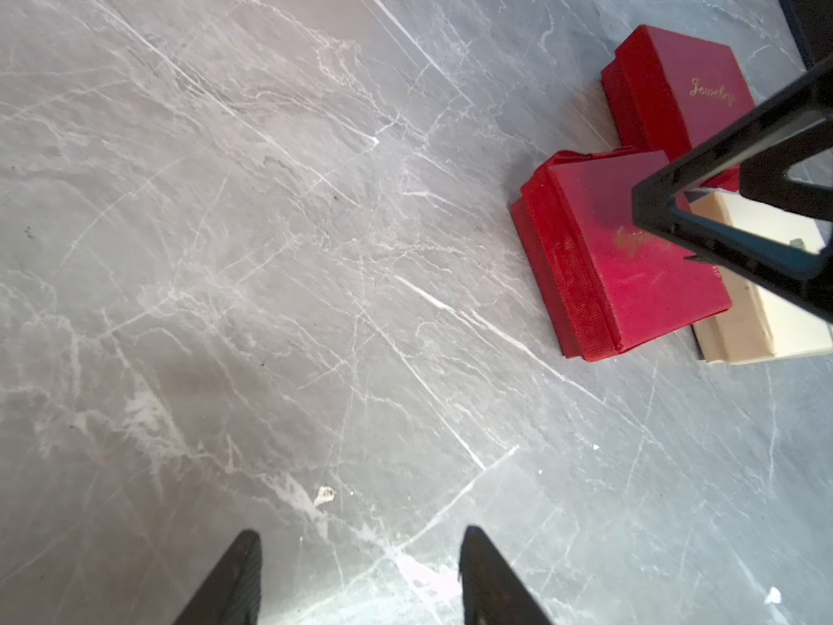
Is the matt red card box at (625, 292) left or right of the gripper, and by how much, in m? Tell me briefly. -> 0.116 metres right, more or less.
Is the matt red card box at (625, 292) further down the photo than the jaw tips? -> No.
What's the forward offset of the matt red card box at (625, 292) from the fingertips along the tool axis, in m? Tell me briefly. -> 0.106 metres or so.
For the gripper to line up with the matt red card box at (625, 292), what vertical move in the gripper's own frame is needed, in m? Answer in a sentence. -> You need 0.013 metres up.
